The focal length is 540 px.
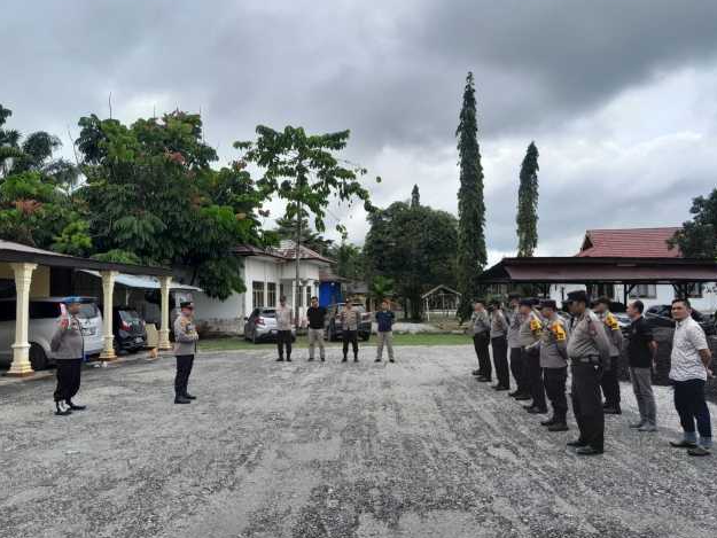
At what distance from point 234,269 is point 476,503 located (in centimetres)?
2135

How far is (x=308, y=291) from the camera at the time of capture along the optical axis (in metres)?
33.6

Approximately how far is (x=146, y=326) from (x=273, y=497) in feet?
48.2

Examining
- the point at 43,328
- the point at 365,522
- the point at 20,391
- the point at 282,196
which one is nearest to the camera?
the point at 365,522

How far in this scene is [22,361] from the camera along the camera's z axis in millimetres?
11658

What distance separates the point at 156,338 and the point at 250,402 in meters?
10.4

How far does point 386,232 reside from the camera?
42859 millimetres

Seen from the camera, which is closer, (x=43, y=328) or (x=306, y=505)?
(x=306, y=505)

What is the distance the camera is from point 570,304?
20.0 ft

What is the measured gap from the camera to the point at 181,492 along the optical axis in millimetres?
4500

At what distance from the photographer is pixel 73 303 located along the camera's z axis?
795 cm

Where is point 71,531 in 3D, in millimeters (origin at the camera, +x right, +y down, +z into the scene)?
(-1973, 1808, 3759)

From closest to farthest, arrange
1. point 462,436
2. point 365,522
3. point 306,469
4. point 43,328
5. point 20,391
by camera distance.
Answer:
point 365,522
point 306,469
point 462,436
point 20,391
point 43,328

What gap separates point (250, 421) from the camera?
23.6 ft

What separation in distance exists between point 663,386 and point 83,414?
10168mm

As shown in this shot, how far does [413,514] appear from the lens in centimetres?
400

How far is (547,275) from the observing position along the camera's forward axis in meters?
20.8

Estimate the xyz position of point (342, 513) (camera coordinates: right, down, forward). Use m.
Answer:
(-0.12, 1.81, 4.03)

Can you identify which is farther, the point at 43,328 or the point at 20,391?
the point at 43,328

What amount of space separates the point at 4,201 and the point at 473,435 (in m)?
23.2

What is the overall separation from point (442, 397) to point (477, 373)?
2.79 metres

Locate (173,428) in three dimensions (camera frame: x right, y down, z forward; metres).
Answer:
(-2.31, 2.00, 6.83)

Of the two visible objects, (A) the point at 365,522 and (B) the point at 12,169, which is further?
(B) the point at 12,169
